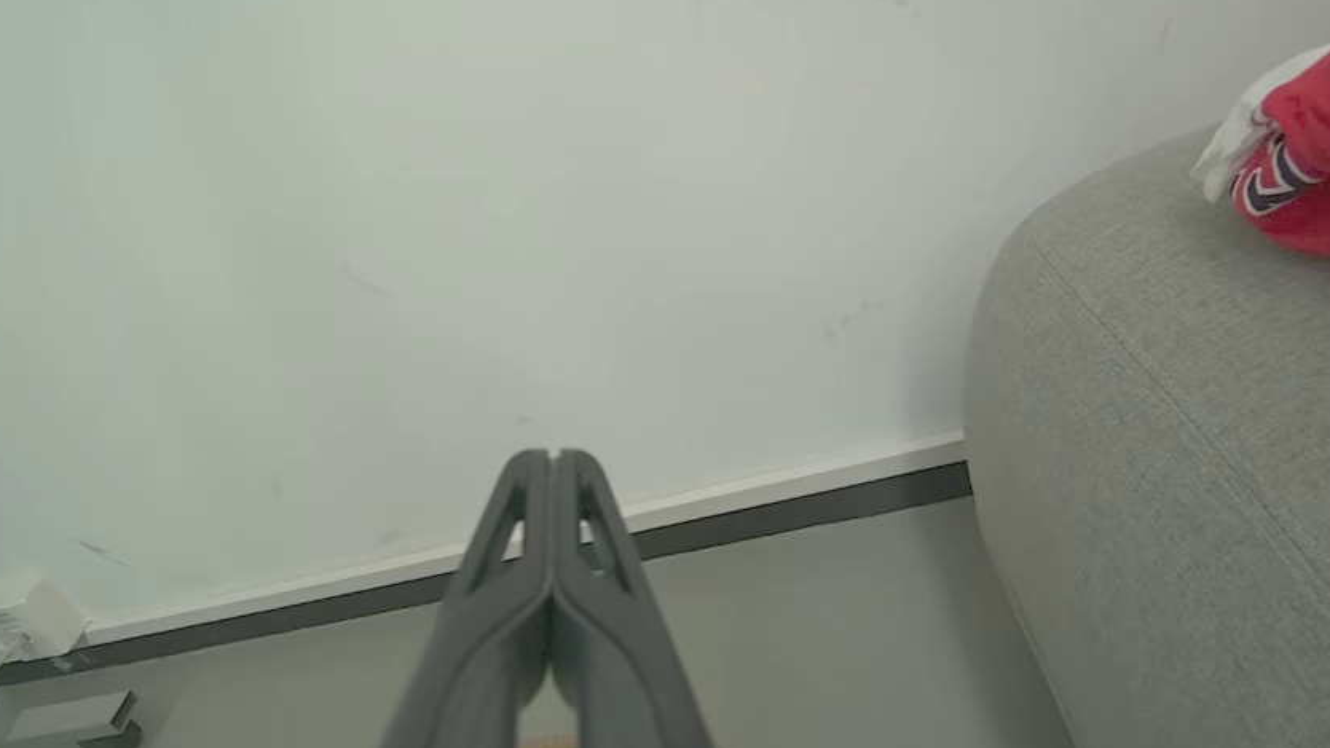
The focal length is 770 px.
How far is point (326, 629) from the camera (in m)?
0.898
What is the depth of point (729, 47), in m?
0.507
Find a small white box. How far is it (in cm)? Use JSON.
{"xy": [29, 606], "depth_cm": 89.7}
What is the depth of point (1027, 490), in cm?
37.8
